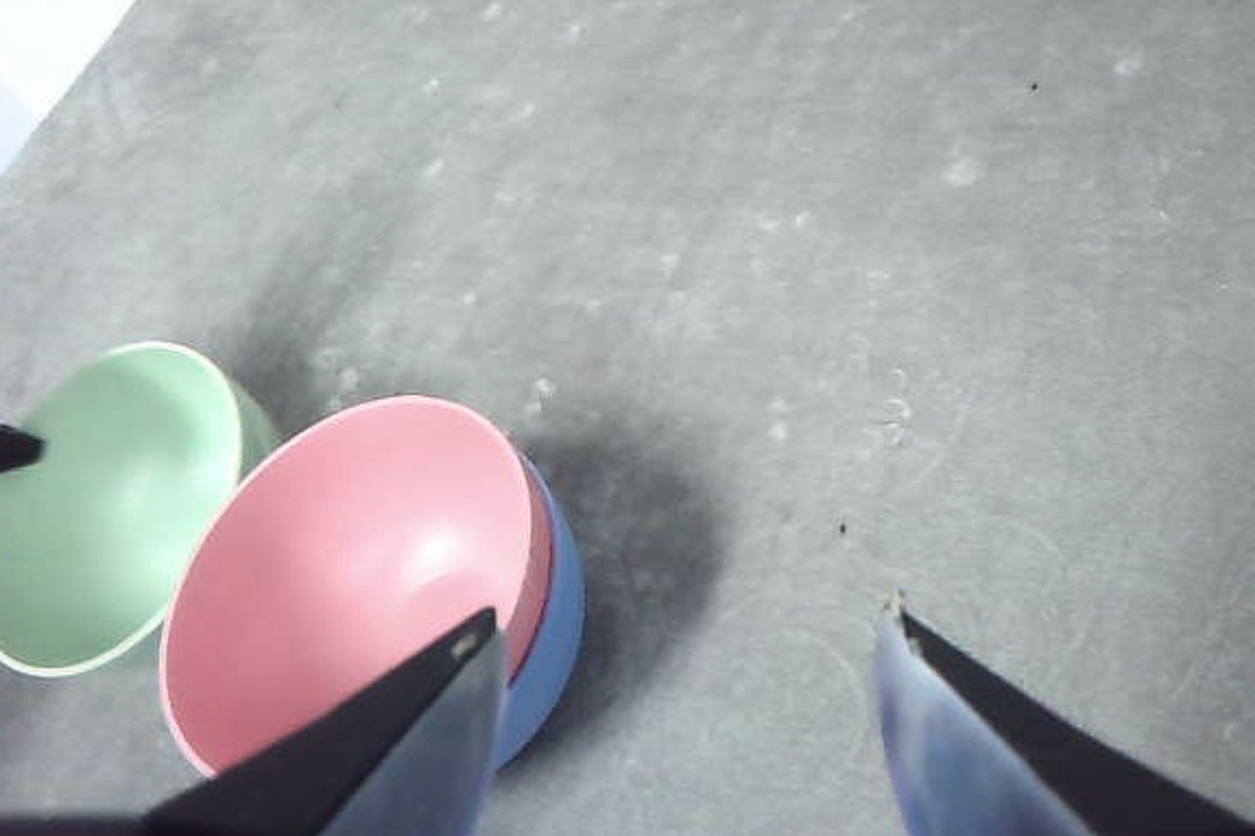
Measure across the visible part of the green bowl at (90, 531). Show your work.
Physical span ≈ 14.9 cm
Opposite edges: (0, 659), (199, 357)
Span in the image = √((199 − 0)² + (659 − 357)²) = 362 px
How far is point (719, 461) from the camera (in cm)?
42.4
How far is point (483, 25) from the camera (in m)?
0.655
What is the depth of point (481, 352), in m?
0.508
